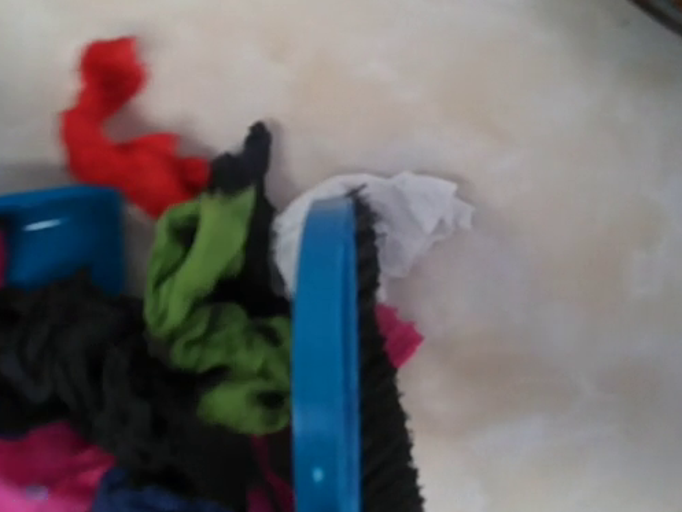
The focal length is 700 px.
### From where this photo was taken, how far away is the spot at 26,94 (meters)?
0.166 m

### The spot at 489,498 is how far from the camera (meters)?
0.190 m

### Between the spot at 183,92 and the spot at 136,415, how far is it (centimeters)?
8.2 cm

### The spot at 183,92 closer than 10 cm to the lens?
Nope

